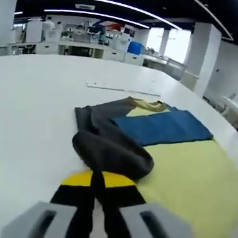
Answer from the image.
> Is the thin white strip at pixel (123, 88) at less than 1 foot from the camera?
no
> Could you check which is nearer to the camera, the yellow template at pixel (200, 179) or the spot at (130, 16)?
the yellow template at pixel (200, 179)
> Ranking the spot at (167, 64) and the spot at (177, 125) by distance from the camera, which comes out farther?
the spot at (167, 64)
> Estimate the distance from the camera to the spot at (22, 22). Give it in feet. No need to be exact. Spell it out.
ten feet
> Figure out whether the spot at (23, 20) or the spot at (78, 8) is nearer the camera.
the spot at (23, 20)
